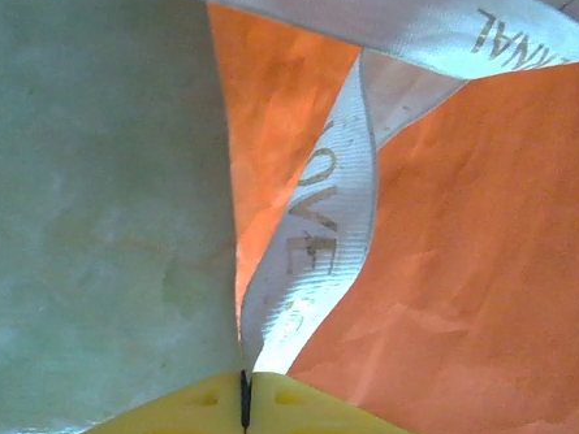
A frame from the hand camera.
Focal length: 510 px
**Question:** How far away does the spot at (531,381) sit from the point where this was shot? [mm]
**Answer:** 187

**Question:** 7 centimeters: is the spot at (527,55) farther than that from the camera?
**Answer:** Yes.

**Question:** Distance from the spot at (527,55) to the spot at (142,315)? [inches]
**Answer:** 5.6

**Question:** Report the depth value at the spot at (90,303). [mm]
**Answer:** 157

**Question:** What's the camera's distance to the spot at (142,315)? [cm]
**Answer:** 16.3

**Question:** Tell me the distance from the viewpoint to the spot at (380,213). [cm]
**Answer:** 16.1

